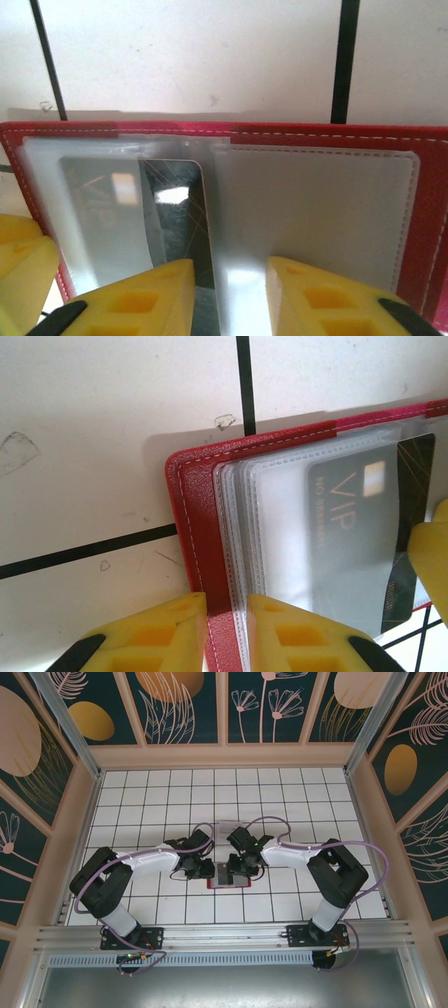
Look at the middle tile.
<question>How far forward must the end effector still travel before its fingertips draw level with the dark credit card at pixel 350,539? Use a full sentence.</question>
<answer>The axial distance from the jaws to the dark credit card at pixel 350,539 is 12 millimeters.</answer>
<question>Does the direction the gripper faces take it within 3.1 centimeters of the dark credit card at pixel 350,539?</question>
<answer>no</answer>
